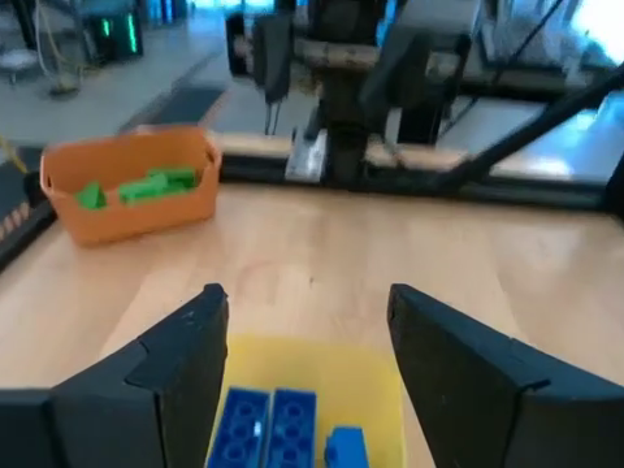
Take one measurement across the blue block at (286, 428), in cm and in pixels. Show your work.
Real size ≈ 3.0 cm
Endpoints: (270, 428), (313, 429)
Size in the image = √((313 - 270)² + (429 - 428)²) = 43 px
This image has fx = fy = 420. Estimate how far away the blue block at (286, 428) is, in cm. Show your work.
Distance from the camera = focal length × real size / size in the image = 420 × 3.0 / 43 = 29.3 cm
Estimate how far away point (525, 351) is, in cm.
6.9
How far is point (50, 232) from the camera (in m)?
0.517
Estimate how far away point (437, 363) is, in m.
0.081
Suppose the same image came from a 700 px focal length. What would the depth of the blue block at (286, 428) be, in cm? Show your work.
Distance from the camera = focal length × real size / size in the image = 700 × 3.0 / 43 = 48.8 cm
